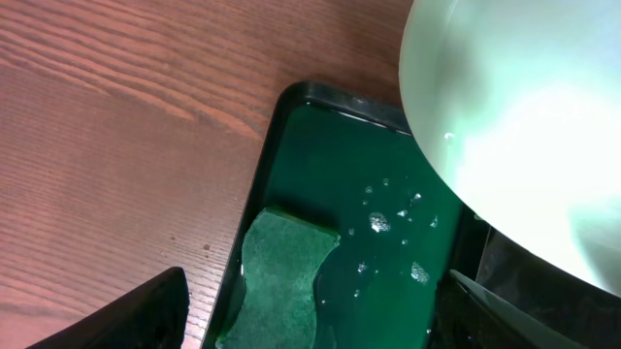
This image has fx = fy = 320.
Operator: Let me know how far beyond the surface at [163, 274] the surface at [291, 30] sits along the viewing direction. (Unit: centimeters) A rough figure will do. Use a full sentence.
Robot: Subtracting the depth of the surface at [163, 274] from that of the surface at [291, 30] gives 20 centimetres.
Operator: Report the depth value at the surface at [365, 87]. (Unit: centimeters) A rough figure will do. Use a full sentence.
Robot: The distance between the lens and the surface at [365, 87] is 29 centimetres.
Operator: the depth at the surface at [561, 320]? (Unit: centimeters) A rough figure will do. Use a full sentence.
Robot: The camera is separated from the surface at [561, 320] by 29 centimetres.
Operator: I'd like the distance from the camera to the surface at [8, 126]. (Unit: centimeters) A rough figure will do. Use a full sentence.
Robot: From where the picture was taken, the surface at [8, 126] is about 26 centimetres away.
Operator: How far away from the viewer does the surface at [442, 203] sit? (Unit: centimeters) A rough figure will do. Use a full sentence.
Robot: From the viewpoint of this photo, the surface at [442, 203] is 28 centimetres away.
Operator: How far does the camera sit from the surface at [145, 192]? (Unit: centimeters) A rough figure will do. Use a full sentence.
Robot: In camera coordinates, the surface at [145, 192] has a depth of 27 centimetres.
